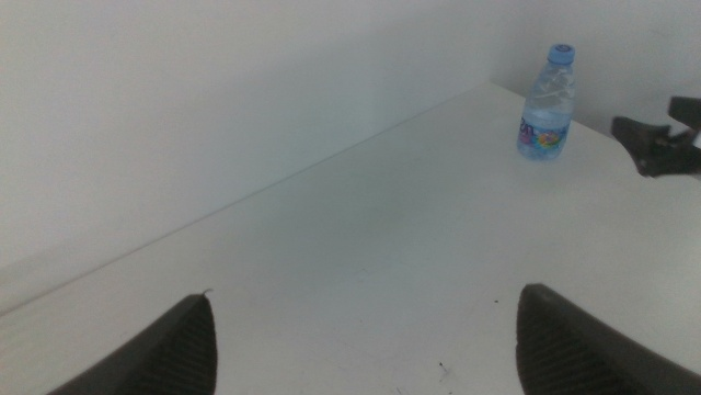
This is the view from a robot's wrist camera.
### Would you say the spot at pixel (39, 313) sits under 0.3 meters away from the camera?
no

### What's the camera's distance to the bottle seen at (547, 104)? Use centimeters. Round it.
67 centimeters

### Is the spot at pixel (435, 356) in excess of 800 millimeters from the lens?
no

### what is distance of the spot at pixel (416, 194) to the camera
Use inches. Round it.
27 inches

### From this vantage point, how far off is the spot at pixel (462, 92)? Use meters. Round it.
0.89 meters

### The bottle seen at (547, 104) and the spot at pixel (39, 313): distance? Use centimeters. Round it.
69 centimeters

